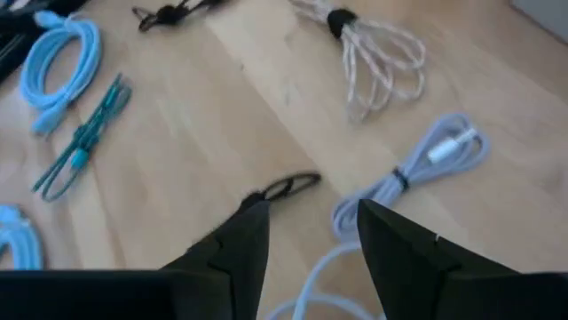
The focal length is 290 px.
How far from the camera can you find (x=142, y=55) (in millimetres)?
332

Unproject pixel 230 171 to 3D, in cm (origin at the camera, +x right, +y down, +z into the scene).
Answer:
(-4.6, 0.8, 24.1)

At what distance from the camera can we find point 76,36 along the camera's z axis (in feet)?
1.27

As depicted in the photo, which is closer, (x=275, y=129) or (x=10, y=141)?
(x=275, y=129)

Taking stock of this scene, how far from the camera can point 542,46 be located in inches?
7.19

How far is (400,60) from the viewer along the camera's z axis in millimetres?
215

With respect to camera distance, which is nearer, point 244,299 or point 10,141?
point 244,299

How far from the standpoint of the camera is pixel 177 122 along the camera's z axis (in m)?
0.28

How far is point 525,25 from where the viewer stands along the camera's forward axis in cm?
19.0

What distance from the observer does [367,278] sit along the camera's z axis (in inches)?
7.08

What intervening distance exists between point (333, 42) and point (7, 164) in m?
0.43

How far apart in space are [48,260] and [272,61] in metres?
0.30

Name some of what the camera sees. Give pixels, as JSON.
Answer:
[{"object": "white USB cable", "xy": [417, 169]}]

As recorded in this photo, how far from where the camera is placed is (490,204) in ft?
0.55

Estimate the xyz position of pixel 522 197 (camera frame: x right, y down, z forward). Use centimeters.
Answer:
(13.6, 2.1, 16.4)

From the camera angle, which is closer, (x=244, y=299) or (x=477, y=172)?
(x=244, y=299)

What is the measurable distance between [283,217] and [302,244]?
2.4 centimetres

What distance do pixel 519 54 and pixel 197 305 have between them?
0.780 ft
